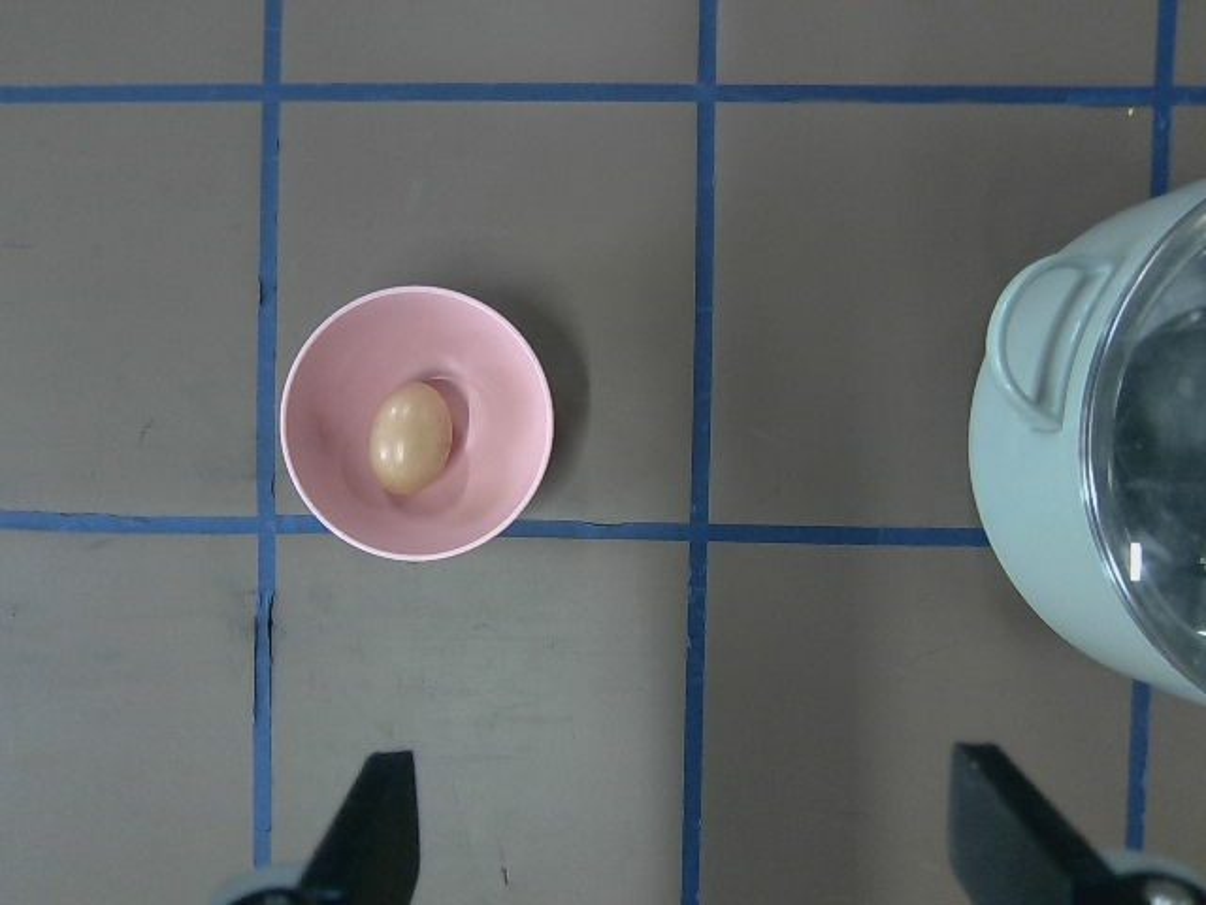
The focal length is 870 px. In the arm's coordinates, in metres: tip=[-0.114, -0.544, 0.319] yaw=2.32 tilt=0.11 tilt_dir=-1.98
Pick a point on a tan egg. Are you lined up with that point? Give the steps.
Tan egg: pixel (411, 425)
Going straight down, the gripper lands at: (657, 557)
Offset right in the picture ≈ -0.125 m
Offset up in the picture ≈ 0.073 m
Picture right, in the arm's axes = (cos(yaw), sin(yaw)) = (cos(2.32), sin(2.32)) = (-0.681, 0.732)
Picture up, in the arm's axes = (-sin(yaw), cos(yaw)) = (-0.732, -0.681)
Move = offset right × picture right + offset up × picture up = -0.125 × (-0.681, 0.732) + 0.073 × (-0.732, -0.681) = (0.032, -0.141) m
New position = tip + move = (-0.114, -0.544) + (0.032, -0.141) = (-0.082, -0.685) m
Distance to move = √(0.032² + (-0.141)²) = 0.145 m
Lined up (within 0.02 m)? 0.145 ≥ 0.02, so no
